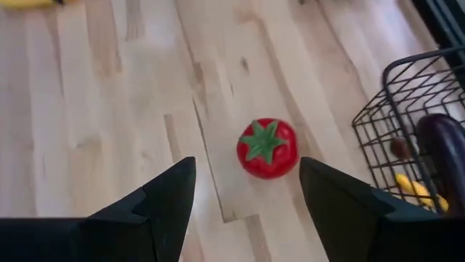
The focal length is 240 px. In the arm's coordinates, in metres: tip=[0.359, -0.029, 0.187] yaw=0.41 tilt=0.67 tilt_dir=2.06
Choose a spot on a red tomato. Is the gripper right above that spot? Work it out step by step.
Red tomato: pixel (267, 144)
Spot straight below the gripper: (250, 192)
Error right in the image ≈ 0.017 m
Error up in the image ≈ 0.044 m
Image right, in the arm's axes = (cos(yaw), sin(yaw)) = (cos(0.41), sin(0.41)) = (0.917, 0.399)
Image up, in the arm's axes = (-sin(yaw), cos(yaw)) = (-0.399, 0.917)
Move = error right · image right + error up · image up = 0.017 · (0.917, 0.399) + 0.044 · (-0.399, 0.917) = (-0.002, 0.047) m
New position = tip + move = (0.359, -0.029) + (-0.002, 0.047) = (0.357, 0.018) m
Distance to move = √((-0.002)² + 0.047²) = 0.047 m
Lined up (within 0.02 m)? 0.047 ≥ 0.02, so no
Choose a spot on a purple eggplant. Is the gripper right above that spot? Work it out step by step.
Purple eggplant: pixel (439, 129)
Spot straight below the gripper: (250, 192)
Error right in the image ≈ 0.220 m
Error up in the image ≈ 0.067 m
Image right, in the arm's axes = (cos(yaw), sin(yaw)) = (cos(0.41), sin(0.41)) = (0.917, 0.399)
Image up, in the arm's axes = (-sin(yaw), cos(yaw)) = (-0.399, 0.917)
Move = error right · image right + error up · image up = 0.220 · (0.917, 0.399) + 0.067 · (-0.399, 0.917) = (0.175, 0.149) m
New position = tip + move = (0.359, -0.029) + (0.175, 0.149) = (0.534, 0.120) m
Distance to move = √(0.175² + 0.149²) = 0.230 m
Lined up (within 0.02 m)? 0.230 ≥ 0.02, so no
